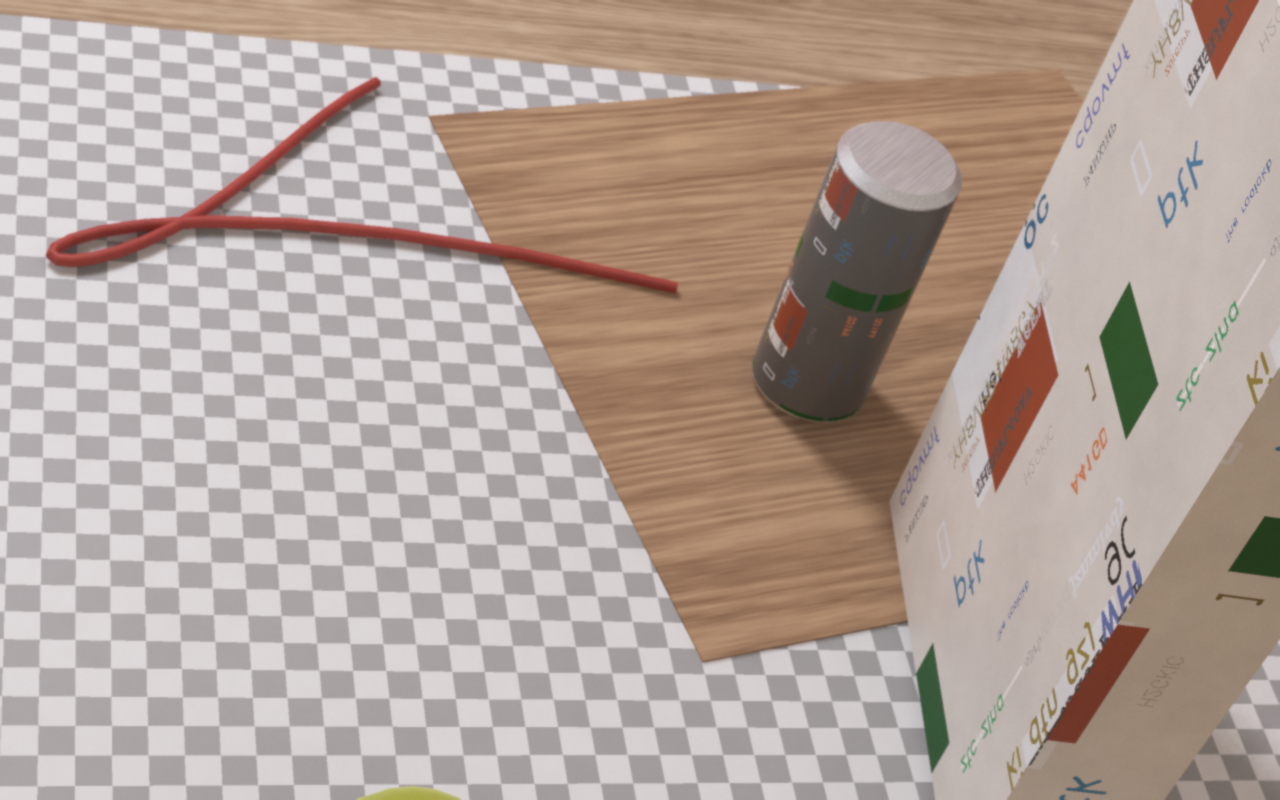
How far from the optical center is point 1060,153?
0.819 meters

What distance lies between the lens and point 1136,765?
77.1cm

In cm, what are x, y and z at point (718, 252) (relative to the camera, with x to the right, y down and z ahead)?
(3.7, -6.9, 104.4)

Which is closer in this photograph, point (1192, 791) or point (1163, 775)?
point (1163, 775)

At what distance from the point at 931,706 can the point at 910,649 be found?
39mm

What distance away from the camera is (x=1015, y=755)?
78.0 centimetres

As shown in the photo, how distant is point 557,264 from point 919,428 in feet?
0.583

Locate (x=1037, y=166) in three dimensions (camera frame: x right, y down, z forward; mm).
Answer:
(205, -120, 1153)

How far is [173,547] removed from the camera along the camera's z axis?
849mm

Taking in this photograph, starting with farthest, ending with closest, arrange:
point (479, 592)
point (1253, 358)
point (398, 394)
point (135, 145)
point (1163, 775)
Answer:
1. point (135, 145)
2. point (398, 394)
3. point (479, 592)
4. point (1163, 775)
5. point (1253, 358)

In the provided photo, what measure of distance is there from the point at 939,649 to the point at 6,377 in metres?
0.383

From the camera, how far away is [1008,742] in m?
0.788

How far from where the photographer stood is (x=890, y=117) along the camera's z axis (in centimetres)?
115.1

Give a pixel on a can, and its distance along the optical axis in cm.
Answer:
[855, 270], 91.3 cm

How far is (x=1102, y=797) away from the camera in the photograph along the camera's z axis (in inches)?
30.86

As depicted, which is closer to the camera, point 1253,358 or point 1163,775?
point 1253,358

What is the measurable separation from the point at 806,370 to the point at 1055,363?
177mm

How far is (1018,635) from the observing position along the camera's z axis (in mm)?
793
